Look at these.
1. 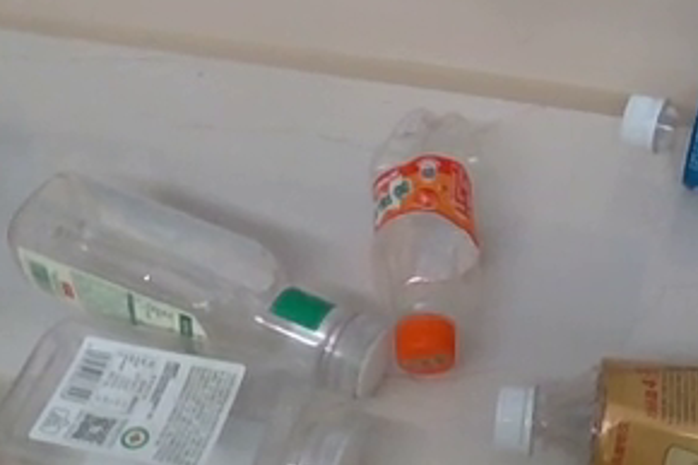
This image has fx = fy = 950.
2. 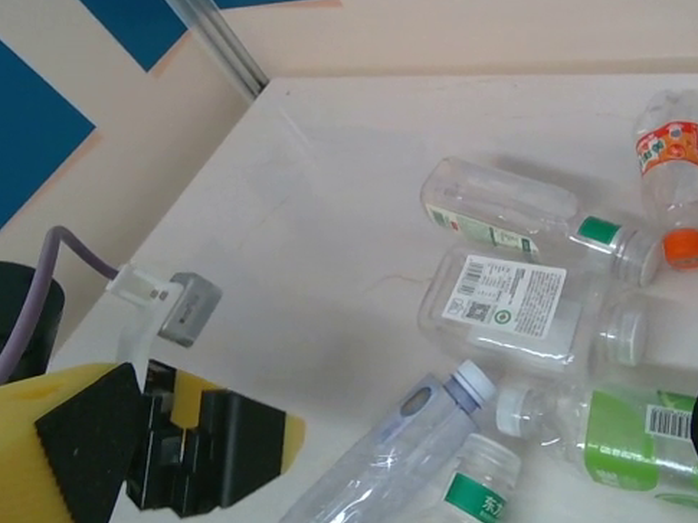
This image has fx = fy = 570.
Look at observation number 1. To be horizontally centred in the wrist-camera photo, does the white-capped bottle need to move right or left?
right
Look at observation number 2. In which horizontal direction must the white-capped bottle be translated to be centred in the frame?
left
